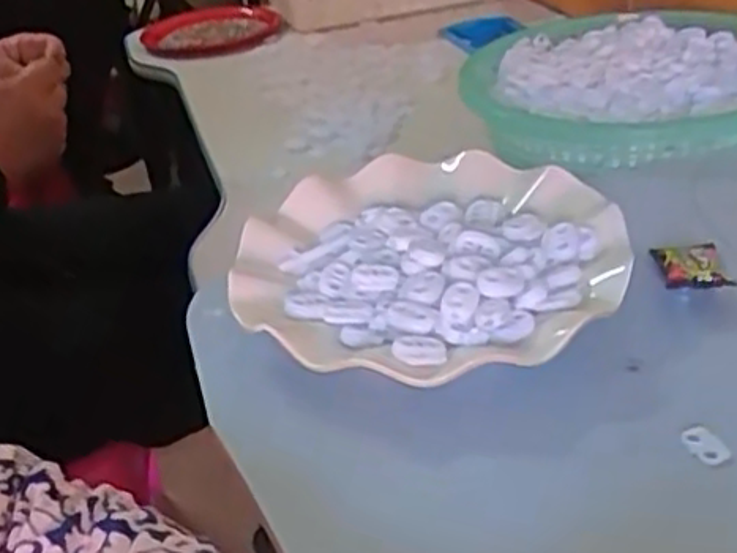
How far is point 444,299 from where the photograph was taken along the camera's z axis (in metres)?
0.395

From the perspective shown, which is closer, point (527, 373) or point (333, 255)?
point (527, 373)

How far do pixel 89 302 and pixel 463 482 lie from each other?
68.6 cm

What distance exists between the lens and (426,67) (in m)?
1.002

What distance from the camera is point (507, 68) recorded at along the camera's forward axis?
29.03 inches

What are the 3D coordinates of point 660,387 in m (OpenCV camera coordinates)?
(0.121, 0.046, 0.380)

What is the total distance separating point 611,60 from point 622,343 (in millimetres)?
348

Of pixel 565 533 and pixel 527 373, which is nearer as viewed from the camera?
pixel 565 533

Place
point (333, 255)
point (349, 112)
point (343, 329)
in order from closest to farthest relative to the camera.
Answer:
point (343, 329), point (333, 255), point (349, 112)

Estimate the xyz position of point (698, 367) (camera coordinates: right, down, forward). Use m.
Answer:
(0.140, 0.039, 0.389)

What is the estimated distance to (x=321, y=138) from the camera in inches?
33.74

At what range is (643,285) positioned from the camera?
0.422m

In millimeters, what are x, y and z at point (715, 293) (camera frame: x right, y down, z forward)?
(158, 8, 416)

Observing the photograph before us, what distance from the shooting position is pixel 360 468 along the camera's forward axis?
36.4 centimetres

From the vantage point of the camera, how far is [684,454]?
1.137ft

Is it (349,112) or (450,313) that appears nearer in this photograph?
(450,313)

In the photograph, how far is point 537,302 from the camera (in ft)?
1.313

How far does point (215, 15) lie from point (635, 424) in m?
1.068

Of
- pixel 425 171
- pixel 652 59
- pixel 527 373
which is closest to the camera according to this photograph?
pixel 527 373

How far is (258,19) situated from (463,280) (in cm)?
94.7

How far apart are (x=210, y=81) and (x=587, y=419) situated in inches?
30.96

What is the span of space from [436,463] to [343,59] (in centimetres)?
83.9

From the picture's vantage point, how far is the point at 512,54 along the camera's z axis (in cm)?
72.3
